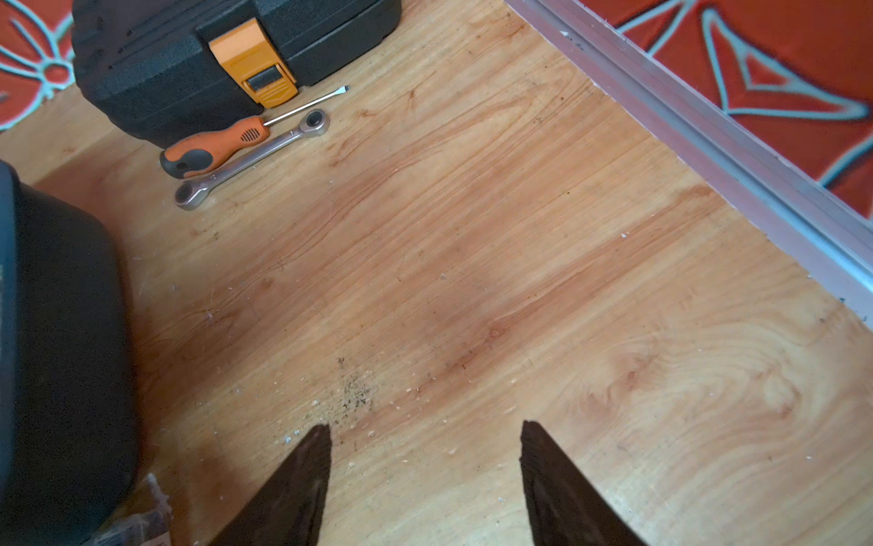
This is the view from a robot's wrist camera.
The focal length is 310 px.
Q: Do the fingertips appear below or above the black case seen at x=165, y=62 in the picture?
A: The fingertips appear below the black case seen at x=165, y=62 in the picture.
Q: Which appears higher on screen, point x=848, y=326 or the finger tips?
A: Point x=848, y=326 is higher in the image.
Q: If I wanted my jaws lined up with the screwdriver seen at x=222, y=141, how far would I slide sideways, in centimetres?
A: Roughly 16.5 centimetres left.
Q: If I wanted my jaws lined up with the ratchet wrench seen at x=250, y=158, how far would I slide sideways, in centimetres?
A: Roughly 14.5 centimetres left.
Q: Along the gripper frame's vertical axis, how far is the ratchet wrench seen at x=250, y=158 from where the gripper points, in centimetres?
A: Go 5.1 centimetres up.
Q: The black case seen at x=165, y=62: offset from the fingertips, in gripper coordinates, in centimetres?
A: You'd move 17.9 centimetres left, 11.2 centimetres up and 17.7 centimetres forward.
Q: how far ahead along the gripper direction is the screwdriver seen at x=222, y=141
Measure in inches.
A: Around 7.6 inches forward.
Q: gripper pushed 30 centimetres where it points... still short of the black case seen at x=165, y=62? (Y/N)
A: N
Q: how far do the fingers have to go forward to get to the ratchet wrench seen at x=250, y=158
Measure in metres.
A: 0.193 metres along the approach axis.
